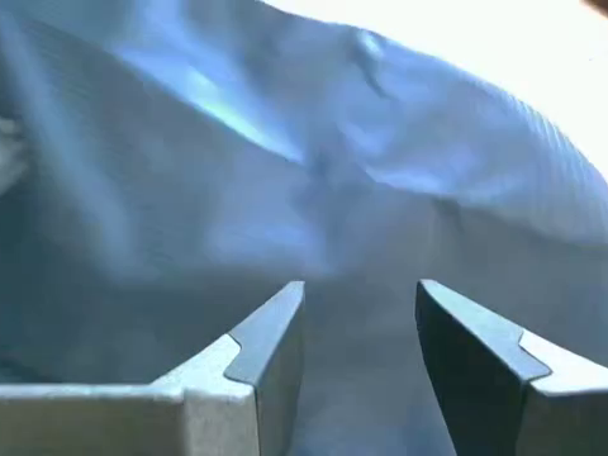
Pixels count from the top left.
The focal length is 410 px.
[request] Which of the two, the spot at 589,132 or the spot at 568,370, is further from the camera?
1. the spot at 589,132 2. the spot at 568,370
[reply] 1
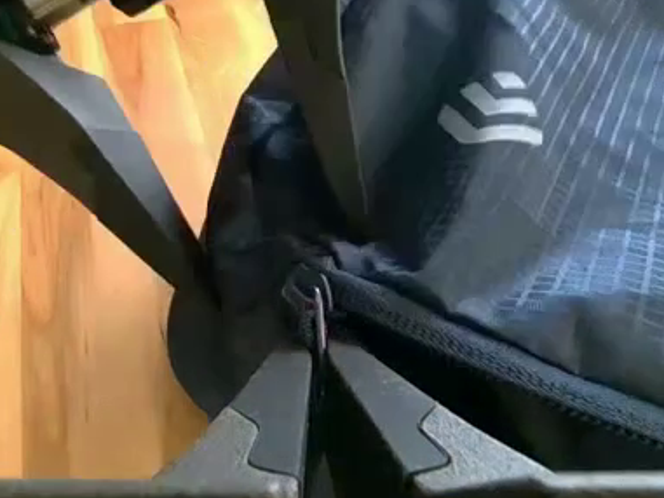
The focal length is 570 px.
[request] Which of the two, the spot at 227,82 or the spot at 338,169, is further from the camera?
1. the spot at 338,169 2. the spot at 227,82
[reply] 2
